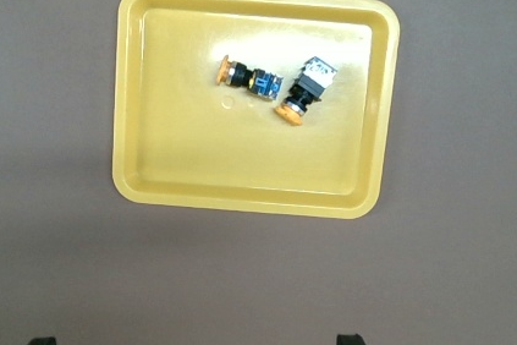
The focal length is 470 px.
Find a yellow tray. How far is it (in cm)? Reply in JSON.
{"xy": [199, 142], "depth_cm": 60.6}
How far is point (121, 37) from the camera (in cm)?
56.3
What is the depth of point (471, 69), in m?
0.58
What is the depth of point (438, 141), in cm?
59.7
